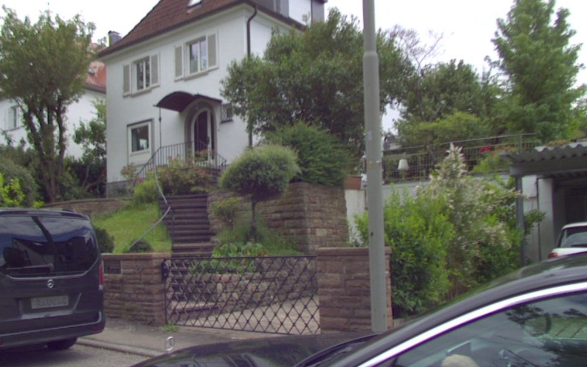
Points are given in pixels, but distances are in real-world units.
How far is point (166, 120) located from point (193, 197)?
7.23m

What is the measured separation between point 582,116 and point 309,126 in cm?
751

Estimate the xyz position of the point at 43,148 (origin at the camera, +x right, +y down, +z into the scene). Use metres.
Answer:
(-10.50, -1.46, 23.57)

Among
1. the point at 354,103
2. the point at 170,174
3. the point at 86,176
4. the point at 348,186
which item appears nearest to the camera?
the point at 354,103

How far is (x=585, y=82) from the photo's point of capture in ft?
60.3

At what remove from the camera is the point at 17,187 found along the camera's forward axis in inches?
636

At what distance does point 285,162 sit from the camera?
12869 millimetres

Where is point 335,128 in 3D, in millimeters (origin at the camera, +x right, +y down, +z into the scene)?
(1158, -1517, 17396)

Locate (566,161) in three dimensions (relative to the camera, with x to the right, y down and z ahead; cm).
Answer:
(528, -39, 1240)

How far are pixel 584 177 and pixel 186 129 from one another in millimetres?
13976

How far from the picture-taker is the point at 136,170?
21651 millimetres

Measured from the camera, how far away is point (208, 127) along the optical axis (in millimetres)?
24521

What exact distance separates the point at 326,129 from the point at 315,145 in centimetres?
45

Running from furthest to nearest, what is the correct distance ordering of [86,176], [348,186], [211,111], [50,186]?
[86,176] → [50,186] → [211,111] → [348,186]

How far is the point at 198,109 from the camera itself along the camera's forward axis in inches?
904

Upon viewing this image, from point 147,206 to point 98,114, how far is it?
13.9 meters

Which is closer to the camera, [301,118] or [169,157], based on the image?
[301,118]

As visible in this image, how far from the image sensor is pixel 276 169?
12678mm

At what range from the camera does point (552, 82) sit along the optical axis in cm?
1543

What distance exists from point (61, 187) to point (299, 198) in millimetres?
14082

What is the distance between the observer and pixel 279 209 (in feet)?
47.9

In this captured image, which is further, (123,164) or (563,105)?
(123,164)
